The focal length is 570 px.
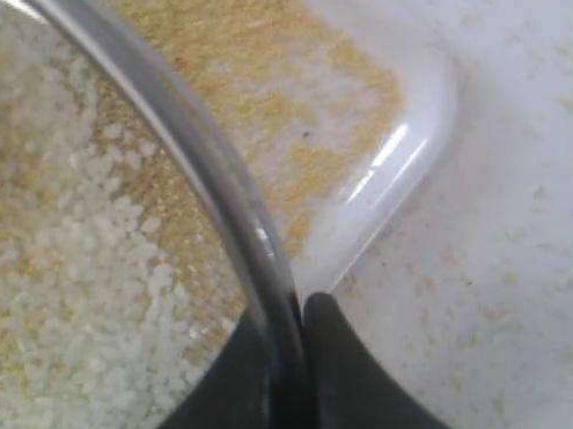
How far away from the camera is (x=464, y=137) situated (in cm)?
18.9

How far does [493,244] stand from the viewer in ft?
0.646

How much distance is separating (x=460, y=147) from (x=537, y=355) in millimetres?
79

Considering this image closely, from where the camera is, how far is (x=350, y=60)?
186mm

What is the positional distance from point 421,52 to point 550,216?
70 millimetres

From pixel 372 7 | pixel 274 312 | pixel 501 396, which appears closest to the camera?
pixel 274 312

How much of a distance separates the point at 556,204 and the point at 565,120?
0.090 feet

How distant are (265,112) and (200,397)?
0.413ft

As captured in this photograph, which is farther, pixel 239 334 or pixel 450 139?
pixel 450 139

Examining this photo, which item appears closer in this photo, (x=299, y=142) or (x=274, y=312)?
(x=274, y=312)

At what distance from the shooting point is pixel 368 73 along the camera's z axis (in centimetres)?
18.7

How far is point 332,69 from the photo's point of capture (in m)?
0.187

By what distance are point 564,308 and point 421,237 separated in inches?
2.12

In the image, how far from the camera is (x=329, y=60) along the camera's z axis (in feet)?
0.613

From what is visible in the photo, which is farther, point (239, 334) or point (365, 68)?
point (365, 68)

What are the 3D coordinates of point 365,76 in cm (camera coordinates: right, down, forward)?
(2.6, -4.6, 18.7)

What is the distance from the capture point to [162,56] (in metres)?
0.184

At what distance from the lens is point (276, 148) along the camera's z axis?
7.65 inches

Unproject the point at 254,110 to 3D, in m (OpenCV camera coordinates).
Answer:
(-0.011, -0.035, 0.192)

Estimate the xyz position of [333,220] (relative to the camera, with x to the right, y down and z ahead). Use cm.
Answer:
(1.6, 0.2, 19.8)

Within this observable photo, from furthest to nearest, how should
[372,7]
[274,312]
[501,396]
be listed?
[501,396]
[372,7]
[274,312]

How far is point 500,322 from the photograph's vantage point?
20.3 centimetres

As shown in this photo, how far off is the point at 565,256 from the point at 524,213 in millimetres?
20
